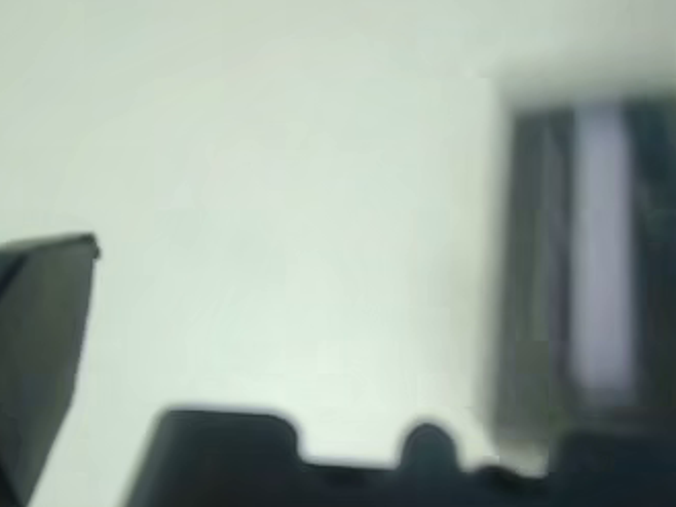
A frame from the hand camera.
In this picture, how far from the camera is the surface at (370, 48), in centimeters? 32.6 cm
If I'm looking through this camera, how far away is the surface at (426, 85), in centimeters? 29.6 cm
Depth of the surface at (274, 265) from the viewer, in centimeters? 27.1 cm
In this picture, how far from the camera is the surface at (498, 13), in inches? 11.9 in
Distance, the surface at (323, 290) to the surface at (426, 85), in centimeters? 11.5 cm
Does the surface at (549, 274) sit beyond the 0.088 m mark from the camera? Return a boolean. true
